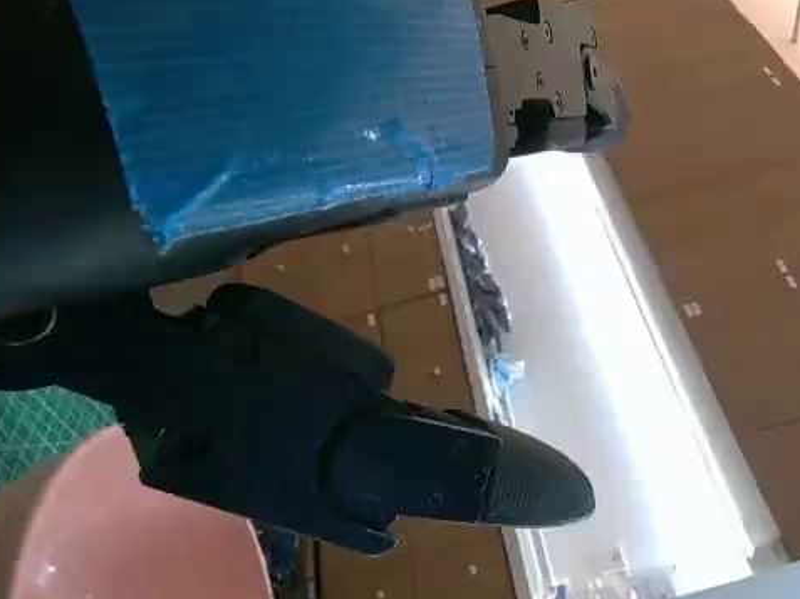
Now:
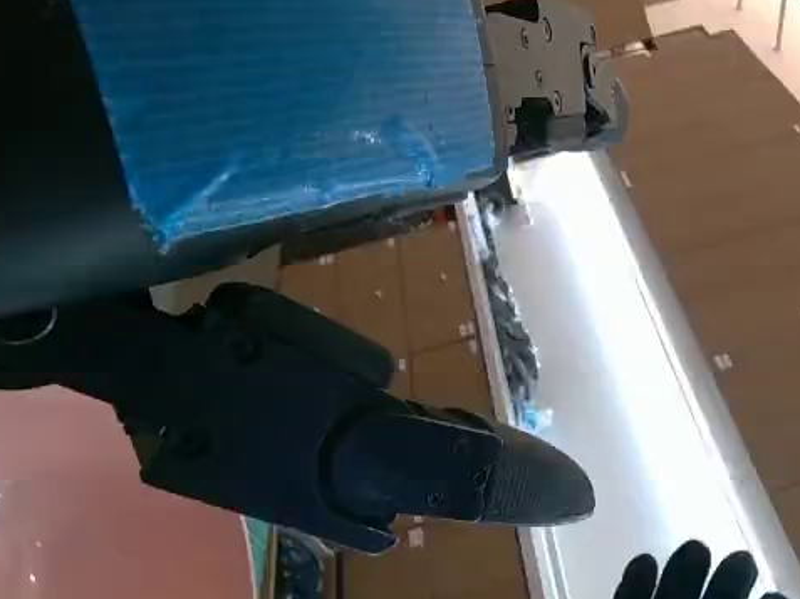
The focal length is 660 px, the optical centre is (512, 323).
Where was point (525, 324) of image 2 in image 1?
[496, 276]
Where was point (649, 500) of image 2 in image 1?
[622, 448]
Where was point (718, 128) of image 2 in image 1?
[688, 72]
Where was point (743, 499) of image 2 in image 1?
[713, 444]
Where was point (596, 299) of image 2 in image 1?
[566, 249]
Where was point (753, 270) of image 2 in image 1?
[723, 218]
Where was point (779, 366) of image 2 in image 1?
[748, 313]
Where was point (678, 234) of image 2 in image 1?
[648, 181]
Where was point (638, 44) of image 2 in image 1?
out of view
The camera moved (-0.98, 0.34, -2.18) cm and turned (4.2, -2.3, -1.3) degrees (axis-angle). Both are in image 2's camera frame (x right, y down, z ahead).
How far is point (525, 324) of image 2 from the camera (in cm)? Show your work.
Same point in image 1: (496, 276)
Lens distortion: small
Corrected for the turn = (496, 276) rotated by (-4.2, 2.3, 1.3) degrees = (523, 324)
Parallax in x = 523 − 525 = -2 px, too small to triangulate
Depth by eye ≈ 282.3 cm
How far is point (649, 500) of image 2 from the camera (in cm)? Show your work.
Same point in image 1: (622, 448)
Lens distortion: small
Corrected for the turn = (622, 448) rotated by (-4.2, 2.3, 1.3) degrees = (648, 503)
Parallax in y = 503 − 500 = 3 px, too small to triangulate
Depth by eye ≈ 226.2 cm
